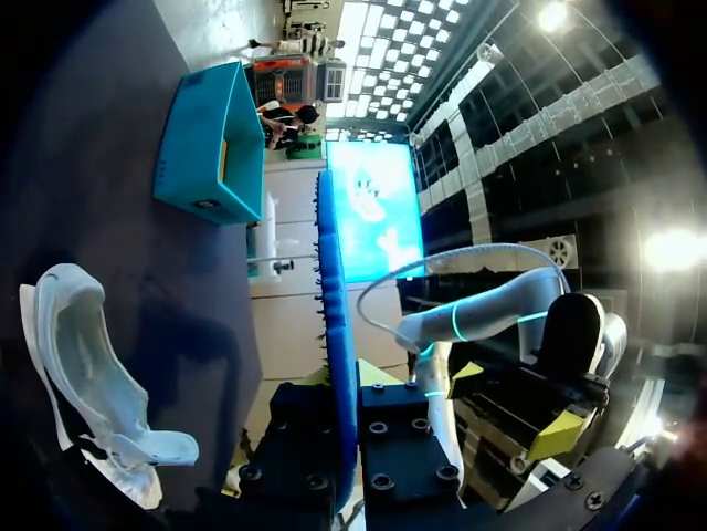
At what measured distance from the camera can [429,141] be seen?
5.796m

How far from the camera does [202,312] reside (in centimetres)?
48.3

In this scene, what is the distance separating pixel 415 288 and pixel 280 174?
5.677 metres

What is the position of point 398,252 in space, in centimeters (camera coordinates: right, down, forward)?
(32.5, -12.7, 160.5)

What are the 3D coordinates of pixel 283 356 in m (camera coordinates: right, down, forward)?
(-0.660, 0.830, 2.093)

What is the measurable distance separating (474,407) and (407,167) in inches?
228.89

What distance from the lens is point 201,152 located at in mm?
292

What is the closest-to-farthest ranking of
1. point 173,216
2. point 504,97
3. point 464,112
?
point 173,216, point 504,97, point 464,112

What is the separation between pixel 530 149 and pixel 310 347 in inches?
193.86

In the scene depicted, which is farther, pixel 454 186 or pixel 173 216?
pixel 454 186

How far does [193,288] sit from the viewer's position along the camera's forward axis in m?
0.452

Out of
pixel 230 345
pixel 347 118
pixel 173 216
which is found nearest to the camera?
pixel 173 216

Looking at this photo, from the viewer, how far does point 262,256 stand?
1.845m

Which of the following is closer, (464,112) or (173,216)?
(173,216)

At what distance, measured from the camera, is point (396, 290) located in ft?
7.795

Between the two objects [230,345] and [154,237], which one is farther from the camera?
[230,345]

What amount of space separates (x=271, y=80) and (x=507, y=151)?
4.427 metres

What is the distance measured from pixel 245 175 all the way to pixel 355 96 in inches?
249.53

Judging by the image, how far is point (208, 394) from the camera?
422 mm

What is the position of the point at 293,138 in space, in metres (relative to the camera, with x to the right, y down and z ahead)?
(-0.596, -1.352, 2.069)

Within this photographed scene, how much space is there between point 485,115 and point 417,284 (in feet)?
17.042

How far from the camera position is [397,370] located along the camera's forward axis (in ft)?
7.187

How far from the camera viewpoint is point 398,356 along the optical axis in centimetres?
221.2
